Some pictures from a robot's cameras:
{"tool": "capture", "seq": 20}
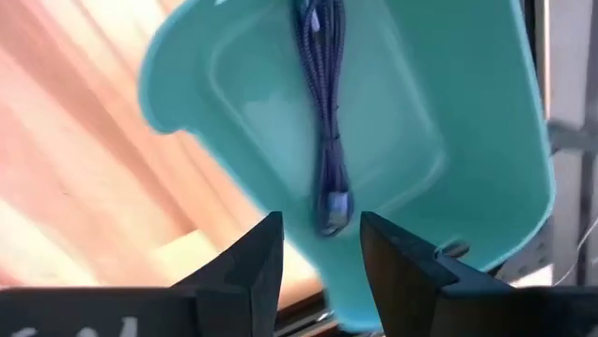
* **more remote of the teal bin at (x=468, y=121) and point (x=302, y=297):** point (x=302, y=297)
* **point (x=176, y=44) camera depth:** 123 millimetres
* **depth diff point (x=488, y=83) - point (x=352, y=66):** -46 millimetres
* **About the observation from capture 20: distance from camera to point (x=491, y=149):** 196 millimetres
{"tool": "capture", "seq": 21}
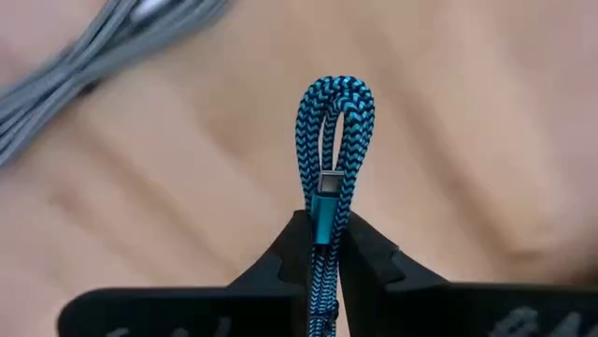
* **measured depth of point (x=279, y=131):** 158 millimetres
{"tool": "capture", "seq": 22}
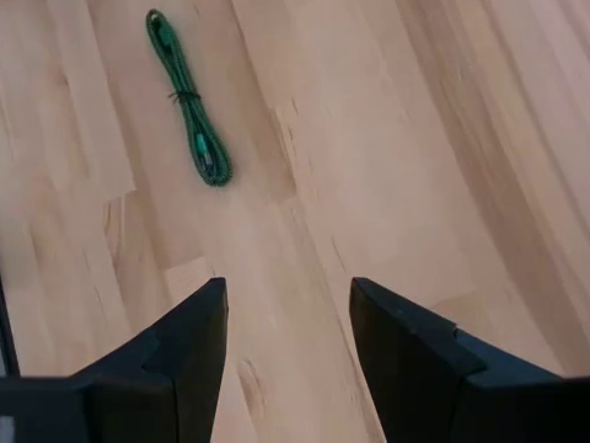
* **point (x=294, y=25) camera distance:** 318 millimetres
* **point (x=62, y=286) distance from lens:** 370 millimetres
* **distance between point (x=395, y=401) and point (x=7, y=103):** 490 millimetres
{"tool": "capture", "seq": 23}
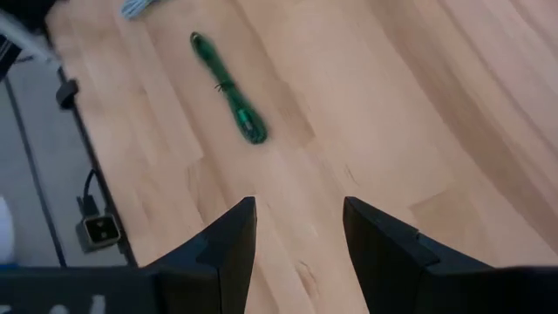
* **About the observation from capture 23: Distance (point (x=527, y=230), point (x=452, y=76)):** 142 millimetres
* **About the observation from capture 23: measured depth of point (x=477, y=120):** 244 millimetres
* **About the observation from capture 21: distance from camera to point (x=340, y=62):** 148 millimetres
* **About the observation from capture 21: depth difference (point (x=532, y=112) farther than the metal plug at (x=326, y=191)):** 75 millimetres
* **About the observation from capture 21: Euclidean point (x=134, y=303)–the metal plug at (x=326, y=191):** 61 millimetres
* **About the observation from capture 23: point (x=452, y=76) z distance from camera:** 252 millimetres
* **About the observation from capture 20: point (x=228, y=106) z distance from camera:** 199 millimetres
